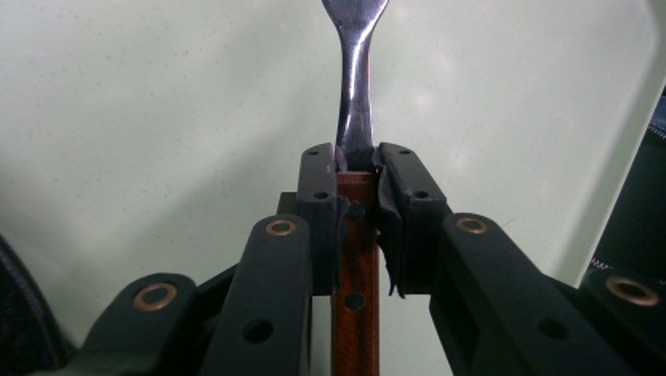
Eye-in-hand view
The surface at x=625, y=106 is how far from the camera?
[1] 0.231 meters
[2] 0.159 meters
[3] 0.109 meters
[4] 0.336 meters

[1] 0.231 meters

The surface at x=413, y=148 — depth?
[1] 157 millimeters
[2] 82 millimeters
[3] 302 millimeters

[1] 157 millimeters

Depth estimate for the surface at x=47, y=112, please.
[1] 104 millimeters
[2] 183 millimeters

[1] 104 millimeters

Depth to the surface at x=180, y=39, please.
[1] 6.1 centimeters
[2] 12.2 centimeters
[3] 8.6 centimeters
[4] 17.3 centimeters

[2] 12.2 centimeters

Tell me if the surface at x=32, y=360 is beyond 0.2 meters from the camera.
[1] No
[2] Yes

[1] No

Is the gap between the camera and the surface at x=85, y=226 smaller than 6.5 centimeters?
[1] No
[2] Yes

[1] No

